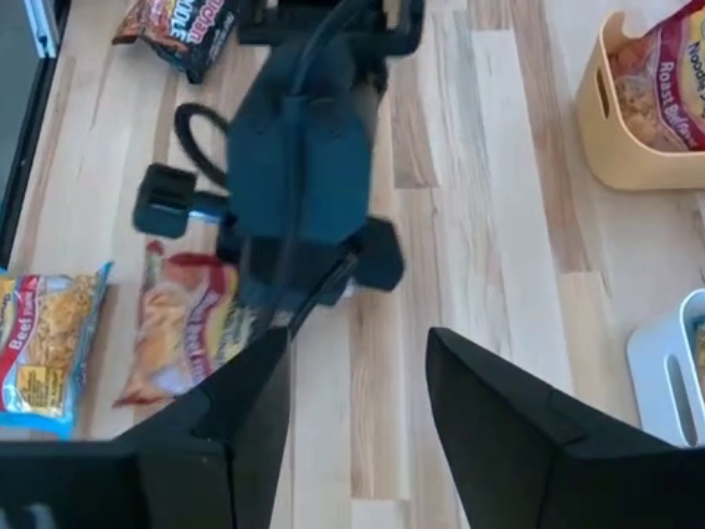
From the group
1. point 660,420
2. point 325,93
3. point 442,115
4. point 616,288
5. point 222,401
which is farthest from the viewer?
point 442,115

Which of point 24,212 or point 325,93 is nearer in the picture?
point 325,93

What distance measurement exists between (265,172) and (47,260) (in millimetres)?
338

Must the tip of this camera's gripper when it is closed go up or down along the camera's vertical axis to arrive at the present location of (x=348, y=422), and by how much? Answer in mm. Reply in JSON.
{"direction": "down", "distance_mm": 105}

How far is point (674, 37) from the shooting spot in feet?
1.304

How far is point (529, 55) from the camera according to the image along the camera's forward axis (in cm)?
49.8

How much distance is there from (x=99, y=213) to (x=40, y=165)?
0.091 meters

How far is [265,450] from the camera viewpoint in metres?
0.082

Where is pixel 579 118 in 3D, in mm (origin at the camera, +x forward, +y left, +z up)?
(460, -210, 137)

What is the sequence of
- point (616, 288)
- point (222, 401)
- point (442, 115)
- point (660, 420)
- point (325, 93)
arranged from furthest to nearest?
1. point (442, 115)
2. point (616, 288)
3. point (660, 420)
4. point (325, 93)
5. point (222, 401)

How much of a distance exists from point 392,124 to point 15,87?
155.0 cm

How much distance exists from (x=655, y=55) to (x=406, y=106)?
208 millimetres

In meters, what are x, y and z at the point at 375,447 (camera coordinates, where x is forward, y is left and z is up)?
(0.367, -0.017, -0.141)

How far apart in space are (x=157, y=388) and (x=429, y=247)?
0.255 m

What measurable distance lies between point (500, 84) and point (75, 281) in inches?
17.20

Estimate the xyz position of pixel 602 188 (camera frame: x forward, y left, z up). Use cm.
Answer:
(44.4, -22.4, 6.8)

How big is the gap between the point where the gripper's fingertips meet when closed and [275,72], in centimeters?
13.3

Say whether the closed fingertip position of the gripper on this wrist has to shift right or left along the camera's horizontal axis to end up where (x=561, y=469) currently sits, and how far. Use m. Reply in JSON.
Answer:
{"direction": "right", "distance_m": 0.024}

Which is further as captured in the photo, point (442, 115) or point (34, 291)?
point (442, 115)

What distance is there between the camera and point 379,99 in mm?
229

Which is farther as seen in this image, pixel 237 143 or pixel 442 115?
pixel 442 115

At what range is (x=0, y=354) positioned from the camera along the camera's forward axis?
0.340 metres

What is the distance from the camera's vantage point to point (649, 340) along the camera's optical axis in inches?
14.29

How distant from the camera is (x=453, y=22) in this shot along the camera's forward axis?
0.514 meters

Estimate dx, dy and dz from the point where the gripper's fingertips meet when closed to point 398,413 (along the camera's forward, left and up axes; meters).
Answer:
(0.266, -0.034, -0.098)

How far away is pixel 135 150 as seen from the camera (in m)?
0.462

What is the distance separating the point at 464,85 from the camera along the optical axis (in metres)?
0.485
